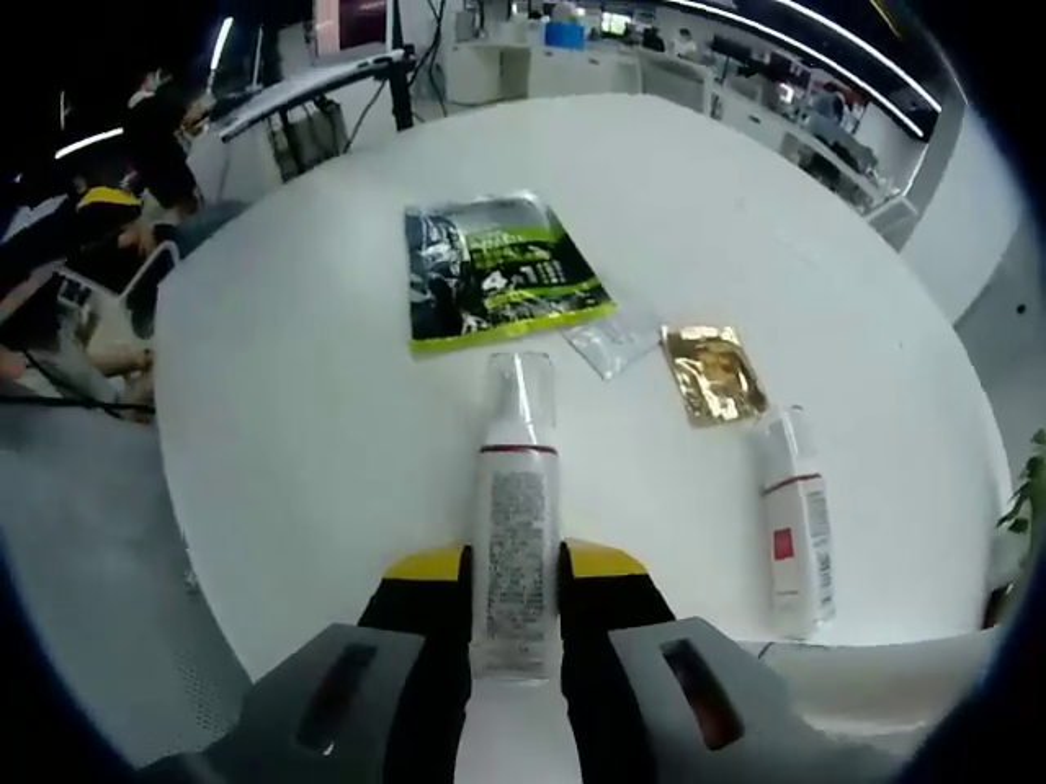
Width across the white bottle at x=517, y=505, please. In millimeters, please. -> 26mm.
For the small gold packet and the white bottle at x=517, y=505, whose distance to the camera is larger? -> The small gold packet.
